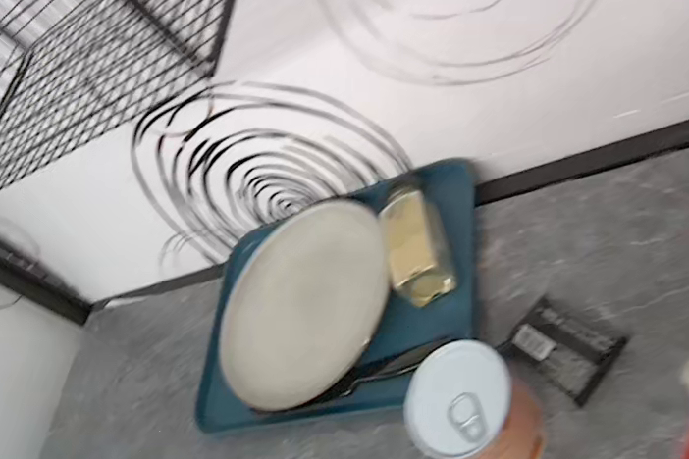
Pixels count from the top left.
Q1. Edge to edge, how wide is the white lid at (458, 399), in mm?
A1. Approximately 70mm.

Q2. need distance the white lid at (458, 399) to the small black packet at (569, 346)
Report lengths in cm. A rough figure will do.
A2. Approximately 9cm.

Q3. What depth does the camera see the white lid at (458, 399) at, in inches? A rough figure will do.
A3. Approximately 17in.

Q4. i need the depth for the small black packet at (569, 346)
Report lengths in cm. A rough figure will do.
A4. Approximately 45cm.

